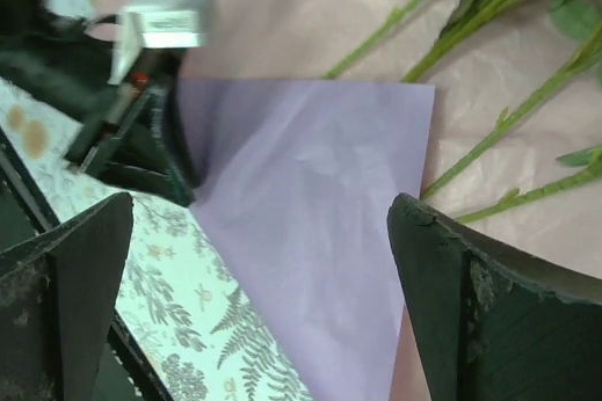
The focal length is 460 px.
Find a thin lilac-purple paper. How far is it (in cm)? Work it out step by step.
Pixel: (306, 161)
Opposite edges: (297, 371), (307, 80)
Span in the image = sqrt((307 - 297)**2 + (371 - 80)**2) = 291 px
Real span ~ 21.7 cm
Depth = focal length * real span / span in the image = 460 * 21.7 / 291 = 34.3 cm
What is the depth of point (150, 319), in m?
0.401
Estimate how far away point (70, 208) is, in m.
0.451
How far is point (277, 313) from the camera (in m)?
0.347
